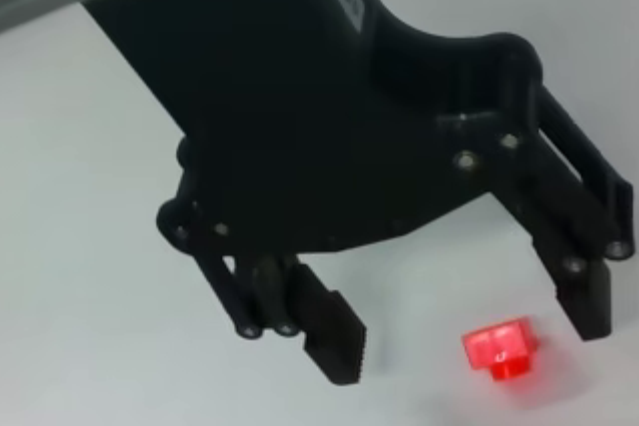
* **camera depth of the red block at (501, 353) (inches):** 12
